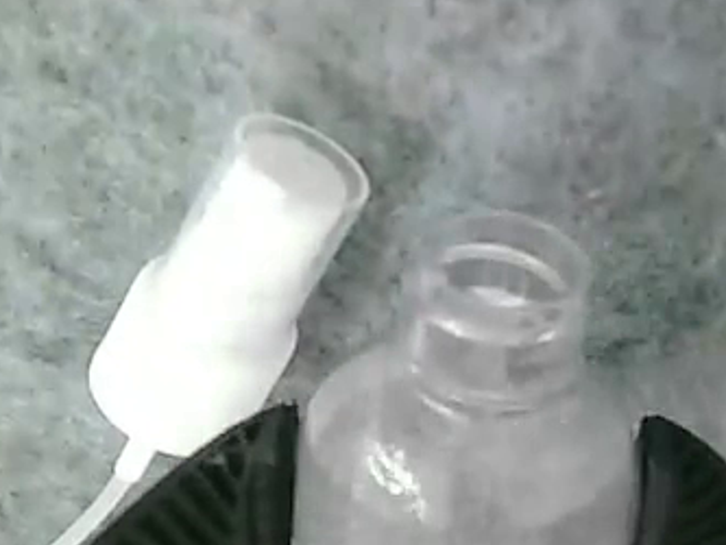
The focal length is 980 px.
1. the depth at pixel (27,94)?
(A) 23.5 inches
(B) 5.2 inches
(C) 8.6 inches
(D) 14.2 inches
(B)
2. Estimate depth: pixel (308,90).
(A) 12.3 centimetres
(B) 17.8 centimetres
(A)
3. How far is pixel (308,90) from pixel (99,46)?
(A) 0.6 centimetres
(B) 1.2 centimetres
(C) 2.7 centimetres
(C)
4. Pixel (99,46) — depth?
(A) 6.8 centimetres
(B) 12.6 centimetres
(B)
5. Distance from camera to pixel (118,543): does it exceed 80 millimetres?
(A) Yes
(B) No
(A)
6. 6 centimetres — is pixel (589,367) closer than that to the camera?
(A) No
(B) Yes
(A)
